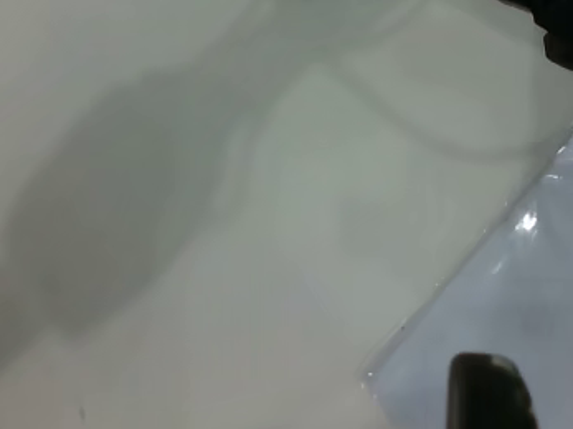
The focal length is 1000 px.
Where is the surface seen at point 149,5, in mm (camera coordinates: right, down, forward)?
(-72, -110, 525)

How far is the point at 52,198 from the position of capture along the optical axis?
52.6 centimetres

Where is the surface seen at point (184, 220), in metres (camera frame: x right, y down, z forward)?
(-0.048, 0.003, 0.474)

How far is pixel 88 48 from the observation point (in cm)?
54.2

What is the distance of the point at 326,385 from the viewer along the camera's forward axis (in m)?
0.412

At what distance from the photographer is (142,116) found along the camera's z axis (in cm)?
50.7

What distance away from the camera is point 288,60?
46.5cm

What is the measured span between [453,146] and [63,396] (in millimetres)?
222

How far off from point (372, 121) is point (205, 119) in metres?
0.093

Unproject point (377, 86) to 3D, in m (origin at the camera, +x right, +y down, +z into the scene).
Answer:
(0.040, -0.056, 0.434)

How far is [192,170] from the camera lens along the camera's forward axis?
0.480 m

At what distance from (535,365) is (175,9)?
10.35 inches

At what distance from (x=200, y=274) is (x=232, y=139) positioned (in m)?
0.065

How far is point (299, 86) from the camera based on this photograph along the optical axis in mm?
457

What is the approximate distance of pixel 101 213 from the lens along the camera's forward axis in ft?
1.656

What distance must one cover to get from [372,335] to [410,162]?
0.073 metres

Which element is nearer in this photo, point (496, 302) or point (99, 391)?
point (496, 302)

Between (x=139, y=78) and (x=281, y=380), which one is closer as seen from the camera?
(x=281, y=380)

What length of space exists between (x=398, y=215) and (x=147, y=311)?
0.133 metres

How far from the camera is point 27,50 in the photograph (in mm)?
569
